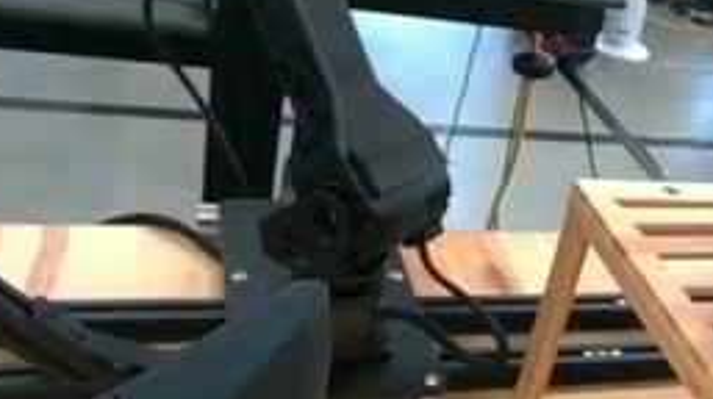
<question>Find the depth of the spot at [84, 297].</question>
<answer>It's roughly 60.2 cm from the lens.</answer>
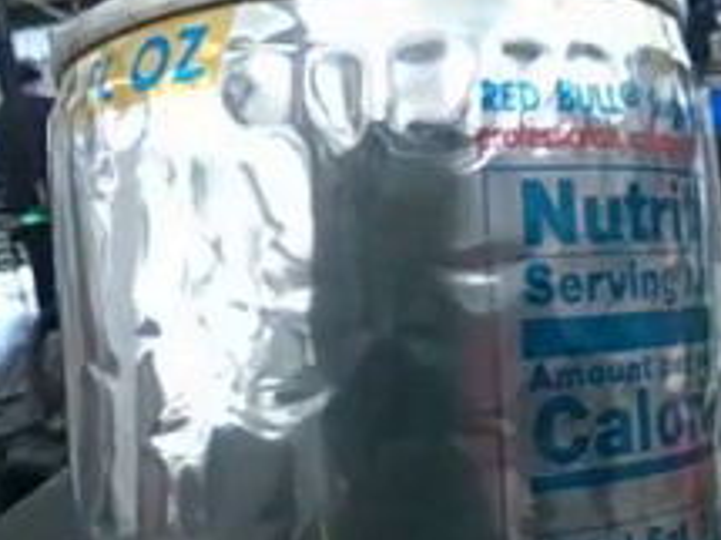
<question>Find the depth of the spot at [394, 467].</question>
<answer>It's roughly 7.0 cm from the lens.</answer>
